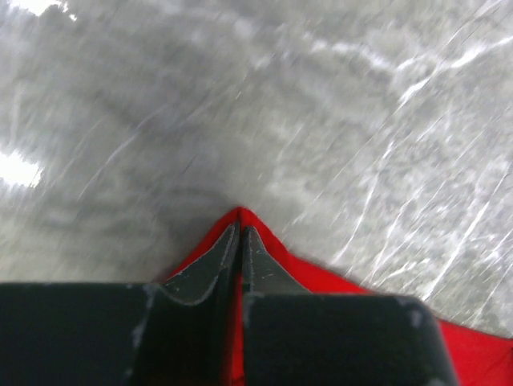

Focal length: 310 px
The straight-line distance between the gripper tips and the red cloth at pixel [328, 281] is eight centimetres.
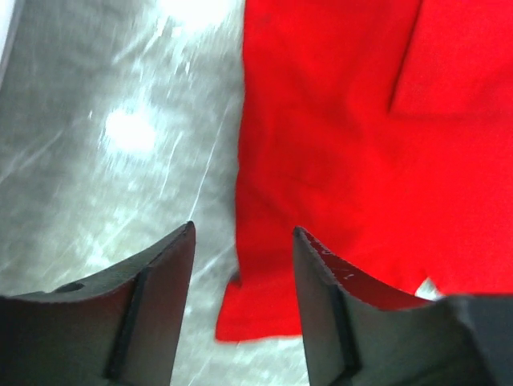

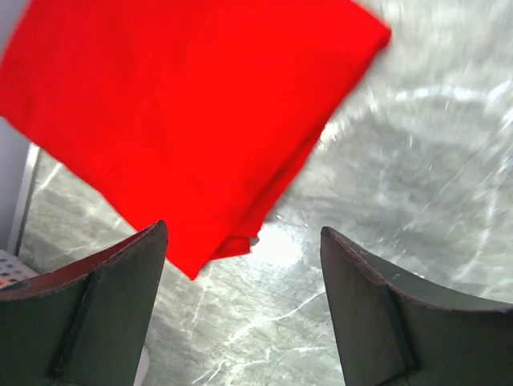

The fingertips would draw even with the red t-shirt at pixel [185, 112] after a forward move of ten centimetres.
